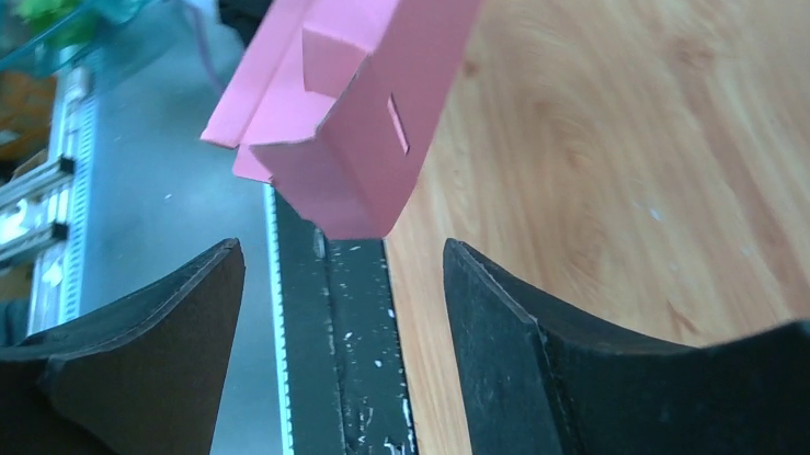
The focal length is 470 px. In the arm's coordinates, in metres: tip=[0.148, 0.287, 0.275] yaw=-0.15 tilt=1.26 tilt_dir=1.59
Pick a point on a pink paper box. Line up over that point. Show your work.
Pink paper box: at (355, 144)
Going straight down, the gripper lands at: (497, 315)
Error right in the image ≈ 0.018 m (as if seen from straight overhead; perspective puts the point's pixel left of the landing spot)
Error up in the image ≈ 0.028 m
Image right, in the arm's axes = (cos(yaw), sin(yaw)) = (cos(-0.15), sin(-0.15)) = (0.989, -0.149)
Image up, in the arm's axes = (-sin(yaw), cos(yaw)) = (0.149, 0.989)
Move = error right × image right + error up × image up = 0.018 × (0.989, -0.149) + 0.028 × (0.149, 0.989) = (0.022, 0.025) m
New position = tip + move = (0.148, 0.287) + (0.022, 0.025) = (0.170, 0.312) m
Distance to move = √(0.022² + 0.025²) = 0.033 m
Lined up to begin with (within 0.02 m)? 0.033 ≥ 0.02, so no
